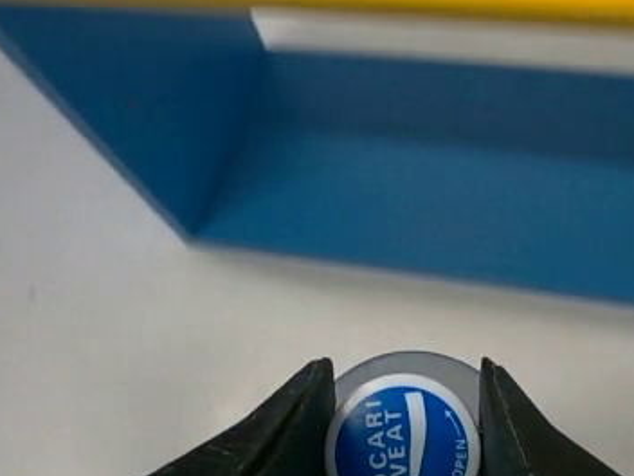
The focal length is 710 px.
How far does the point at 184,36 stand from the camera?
0.54m

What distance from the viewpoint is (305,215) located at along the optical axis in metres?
0.56

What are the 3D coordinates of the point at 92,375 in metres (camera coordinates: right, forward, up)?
(-0.168, 0.563, -0.106)

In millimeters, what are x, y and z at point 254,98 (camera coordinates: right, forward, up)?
(-50, 629, 118)

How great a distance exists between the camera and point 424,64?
1.961 feet

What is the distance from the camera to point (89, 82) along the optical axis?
1.509 feet

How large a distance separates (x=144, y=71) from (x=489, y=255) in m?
0.27

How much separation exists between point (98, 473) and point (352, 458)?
451 mm

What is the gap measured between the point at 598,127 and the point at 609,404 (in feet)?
0.70

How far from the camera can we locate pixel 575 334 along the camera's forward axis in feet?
1.54

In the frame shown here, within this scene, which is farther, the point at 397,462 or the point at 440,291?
the point at 440,291

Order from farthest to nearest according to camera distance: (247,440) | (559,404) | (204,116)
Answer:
1. (204,116)
2. (559,404)
3. (247,440)

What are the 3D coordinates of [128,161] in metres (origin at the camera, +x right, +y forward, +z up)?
(-0.124, 0.505, 0.050)

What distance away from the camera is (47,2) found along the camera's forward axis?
0.42 m

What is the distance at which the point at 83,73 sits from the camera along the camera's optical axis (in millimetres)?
454

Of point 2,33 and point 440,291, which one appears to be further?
point 440,291

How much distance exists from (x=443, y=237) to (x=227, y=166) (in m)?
0.19

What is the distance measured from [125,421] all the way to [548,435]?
487 millimetres

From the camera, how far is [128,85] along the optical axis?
0.49 metres

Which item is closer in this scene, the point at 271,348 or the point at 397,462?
the point at 397,462

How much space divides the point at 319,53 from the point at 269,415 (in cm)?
55.5

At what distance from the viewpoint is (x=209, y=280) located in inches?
22.55

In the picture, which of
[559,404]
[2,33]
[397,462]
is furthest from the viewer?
[559,404]
